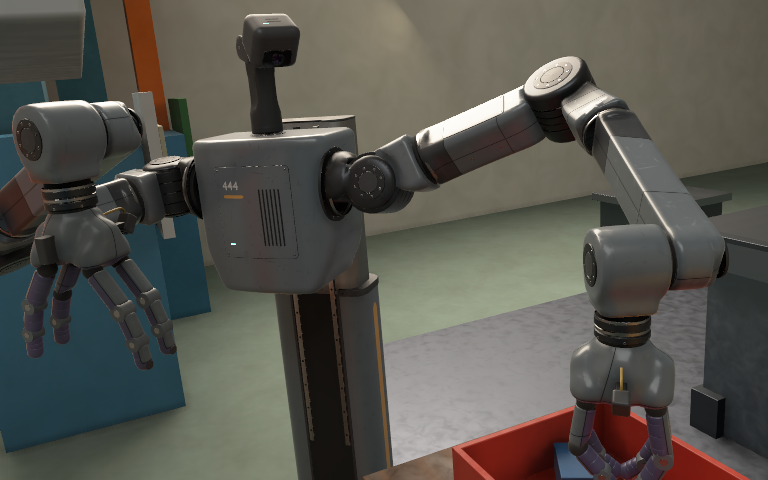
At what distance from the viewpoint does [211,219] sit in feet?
4.24

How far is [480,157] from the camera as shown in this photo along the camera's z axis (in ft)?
3.61

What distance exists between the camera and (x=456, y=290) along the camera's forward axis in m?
4.49

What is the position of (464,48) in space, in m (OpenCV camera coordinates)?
(0.760, -1.809, 6.196)

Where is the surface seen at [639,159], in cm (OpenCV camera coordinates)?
(31.6, -10.0, 81.1)

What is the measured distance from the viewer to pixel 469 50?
6.22 m

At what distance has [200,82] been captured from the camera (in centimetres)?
528.0

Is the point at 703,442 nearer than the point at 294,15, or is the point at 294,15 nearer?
the point at 703,442

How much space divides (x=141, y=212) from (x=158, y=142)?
5.365 feet

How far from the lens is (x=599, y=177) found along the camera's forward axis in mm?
7182

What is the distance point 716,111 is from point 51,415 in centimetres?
757.3

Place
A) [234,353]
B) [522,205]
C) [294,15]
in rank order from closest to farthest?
[234,353] → [294,15] → [522,205]

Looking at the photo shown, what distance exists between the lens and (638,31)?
7.01 meters

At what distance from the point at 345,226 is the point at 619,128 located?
22.42 inches

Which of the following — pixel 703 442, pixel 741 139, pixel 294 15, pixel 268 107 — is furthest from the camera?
pixel 741 139

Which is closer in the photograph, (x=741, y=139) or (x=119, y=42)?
(x=119, y=42)

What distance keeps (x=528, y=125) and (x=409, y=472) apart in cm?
60.1

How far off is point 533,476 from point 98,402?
2.55 m

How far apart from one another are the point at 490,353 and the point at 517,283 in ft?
4.22

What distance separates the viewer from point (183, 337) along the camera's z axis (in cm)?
404.1

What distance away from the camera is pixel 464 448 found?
36.71 inches

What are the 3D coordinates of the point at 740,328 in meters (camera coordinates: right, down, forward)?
(1.259, 0.312, 2.316)

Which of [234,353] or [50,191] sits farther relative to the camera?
[234,353]
